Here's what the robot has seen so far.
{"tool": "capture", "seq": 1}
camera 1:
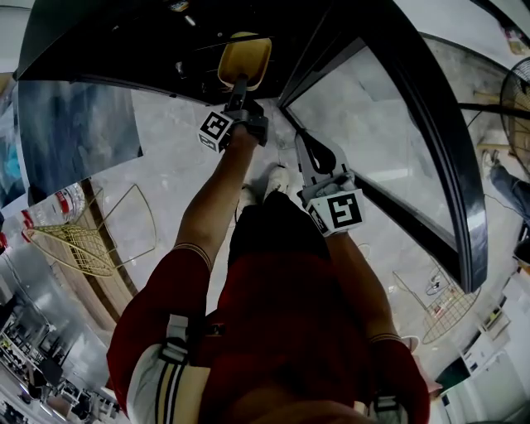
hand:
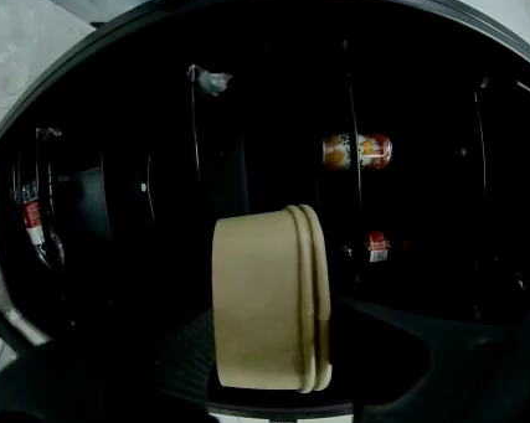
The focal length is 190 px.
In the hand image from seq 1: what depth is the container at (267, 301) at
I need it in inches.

3.1 inches or so.

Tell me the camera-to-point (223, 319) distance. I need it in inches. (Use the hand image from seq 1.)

It's 3.1 inches away.

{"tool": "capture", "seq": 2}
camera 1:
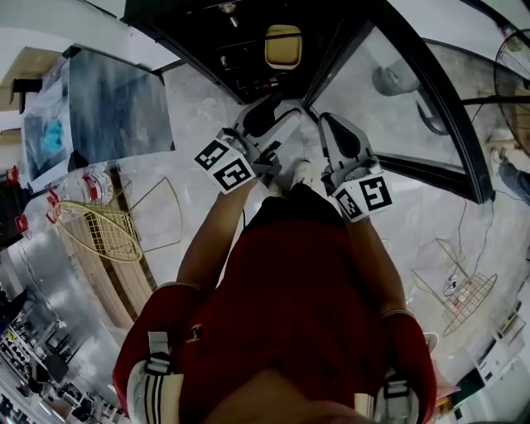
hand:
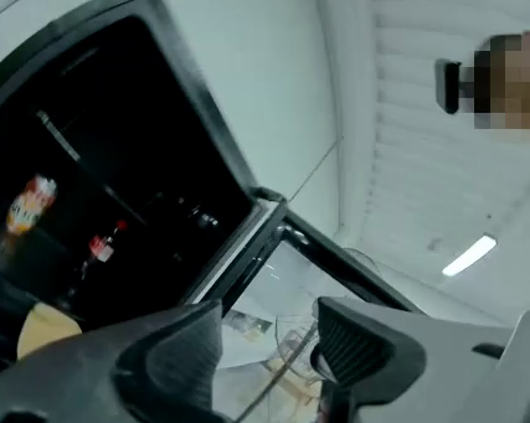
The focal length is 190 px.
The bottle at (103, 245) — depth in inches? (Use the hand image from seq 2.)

Its depth is about 13.0 inches.

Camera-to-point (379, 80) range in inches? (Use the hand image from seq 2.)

It's about 59.9 inches away.

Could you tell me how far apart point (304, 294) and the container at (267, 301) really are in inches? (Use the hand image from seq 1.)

It comes to 0.7 inches.

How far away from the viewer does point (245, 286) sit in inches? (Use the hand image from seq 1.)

3.2 inches.

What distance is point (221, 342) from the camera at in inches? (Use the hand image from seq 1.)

Around 3.0 inches.

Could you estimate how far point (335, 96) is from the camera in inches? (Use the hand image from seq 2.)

Estimated at 66.9 inches.

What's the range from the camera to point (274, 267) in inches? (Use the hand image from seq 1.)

I'd say 3.2 inches.

